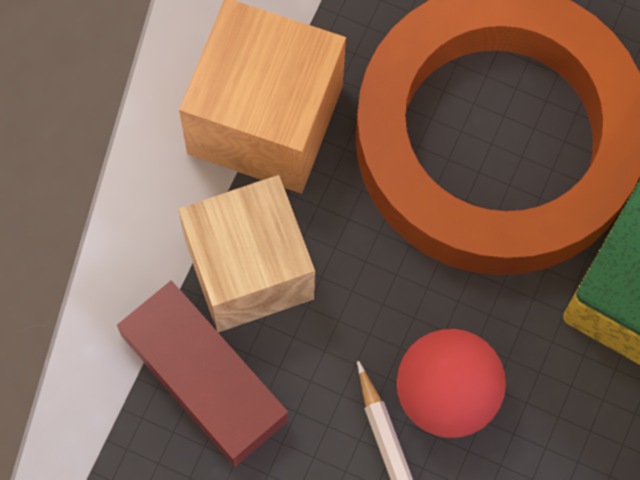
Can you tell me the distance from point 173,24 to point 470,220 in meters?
0.149

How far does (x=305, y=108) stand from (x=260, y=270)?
2.45 inches

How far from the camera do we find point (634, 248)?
2.059 ft

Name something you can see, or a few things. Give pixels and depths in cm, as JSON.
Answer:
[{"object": "ball", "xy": [451, 383], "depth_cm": 61.1}]

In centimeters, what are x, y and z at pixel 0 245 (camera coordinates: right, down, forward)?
(-28.1, 0.5, 150.8)

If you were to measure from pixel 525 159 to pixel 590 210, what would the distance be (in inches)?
1.69

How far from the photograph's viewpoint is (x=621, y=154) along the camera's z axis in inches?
25.74

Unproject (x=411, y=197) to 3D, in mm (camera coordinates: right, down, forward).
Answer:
(35, -16, 648)

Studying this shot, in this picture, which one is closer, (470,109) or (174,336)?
(174,336)

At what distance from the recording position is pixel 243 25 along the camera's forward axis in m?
0.641

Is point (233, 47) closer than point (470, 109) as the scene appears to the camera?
Yes

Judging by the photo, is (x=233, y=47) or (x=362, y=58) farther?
(x=362, y=58)

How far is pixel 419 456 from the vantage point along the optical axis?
2.110 feet

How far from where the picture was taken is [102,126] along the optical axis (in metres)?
1.542

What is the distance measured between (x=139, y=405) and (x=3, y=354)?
2.814 ft

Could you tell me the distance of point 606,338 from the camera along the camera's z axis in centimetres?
64.7

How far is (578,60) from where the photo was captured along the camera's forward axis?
666mm

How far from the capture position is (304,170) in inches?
25.78
